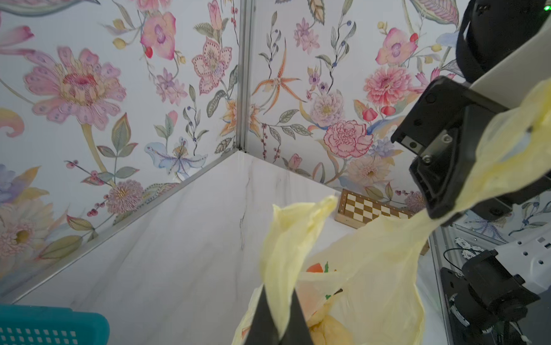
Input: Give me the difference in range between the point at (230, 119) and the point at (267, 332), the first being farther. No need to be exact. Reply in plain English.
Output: Something like 0.77 m.
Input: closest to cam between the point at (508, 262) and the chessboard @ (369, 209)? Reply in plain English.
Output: It looks like the point at (508, 262) is nearer.
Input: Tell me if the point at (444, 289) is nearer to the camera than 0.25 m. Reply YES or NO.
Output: NO
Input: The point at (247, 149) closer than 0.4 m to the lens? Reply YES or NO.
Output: NO
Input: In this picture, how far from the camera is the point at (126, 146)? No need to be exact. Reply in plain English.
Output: It's about 0.52 m away.
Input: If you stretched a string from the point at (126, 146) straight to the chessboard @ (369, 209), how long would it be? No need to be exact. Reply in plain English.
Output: I get 0.67 m.
